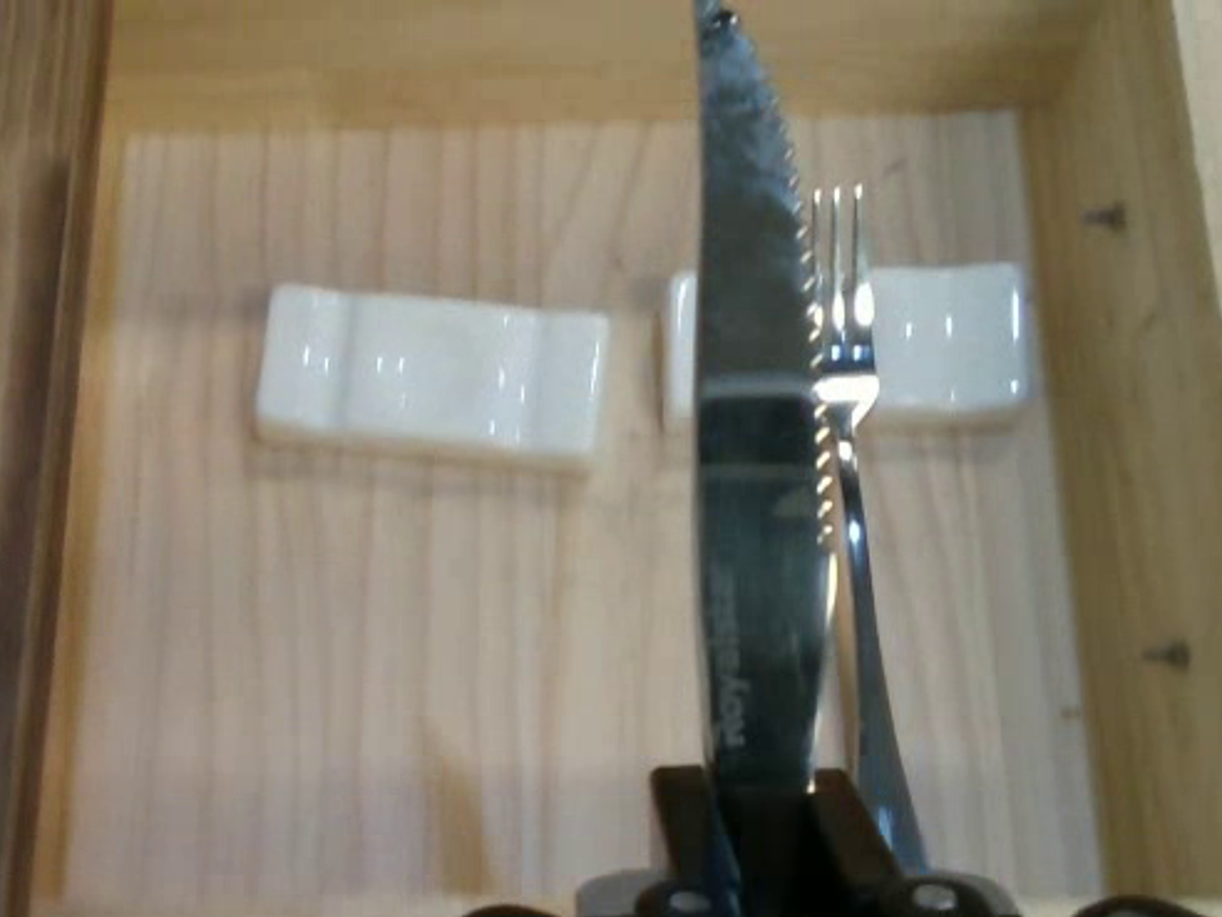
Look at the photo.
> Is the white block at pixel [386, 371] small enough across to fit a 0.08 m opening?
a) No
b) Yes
b
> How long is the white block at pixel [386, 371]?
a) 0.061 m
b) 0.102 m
b
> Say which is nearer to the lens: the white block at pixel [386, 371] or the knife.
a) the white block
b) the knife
b
